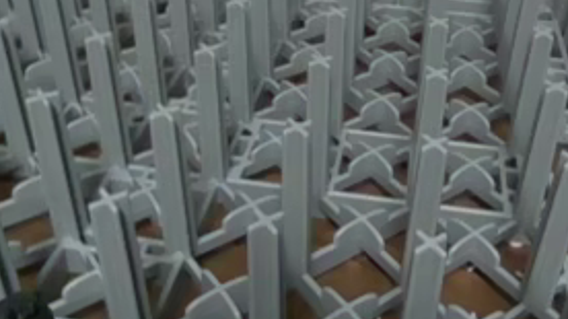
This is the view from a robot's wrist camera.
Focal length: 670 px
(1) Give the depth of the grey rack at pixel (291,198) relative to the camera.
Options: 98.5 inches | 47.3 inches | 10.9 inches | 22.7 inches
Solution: 10.9 inches
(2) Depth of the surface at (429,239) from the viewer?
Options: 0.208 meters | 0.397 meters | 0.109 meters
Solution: 0.208 meters
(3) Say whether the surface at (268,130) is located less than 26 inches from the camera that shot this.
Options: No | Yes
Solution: Yes
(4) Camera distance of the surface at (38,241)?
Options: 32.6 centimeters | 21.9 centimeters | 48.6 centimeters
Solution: 32.6 centimeters
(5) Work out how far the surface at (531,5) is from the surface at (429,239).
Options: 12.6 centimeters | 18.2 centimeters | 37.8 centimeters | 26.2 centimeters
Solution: 26.2 centimeters
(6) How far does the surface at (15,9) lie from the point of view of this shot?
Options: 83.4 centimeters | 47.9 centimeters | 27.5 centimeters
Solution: 47.9 centimeters
